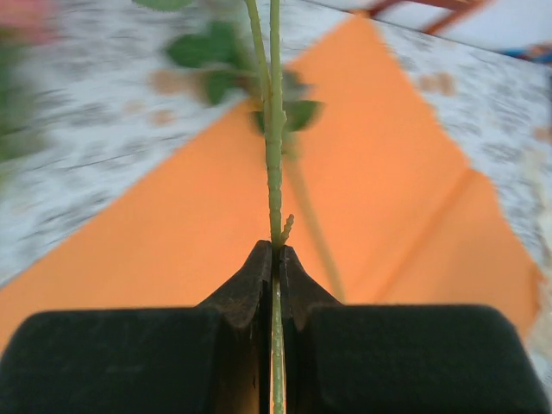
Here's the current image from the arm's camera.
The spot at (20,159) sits 286 millimetres from the camera.
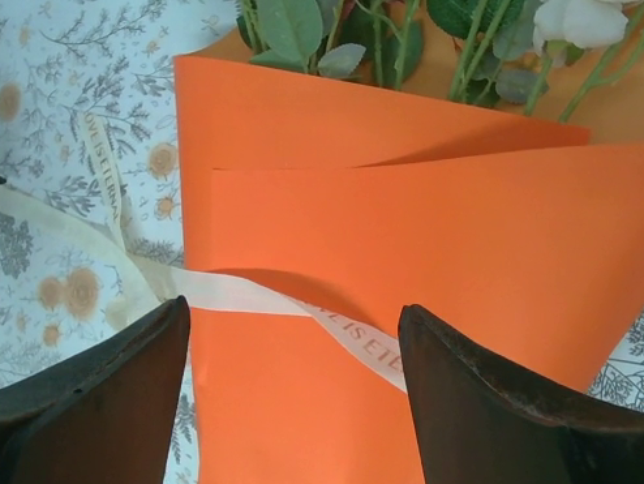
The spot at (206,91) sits 333 millimetres from the camera.
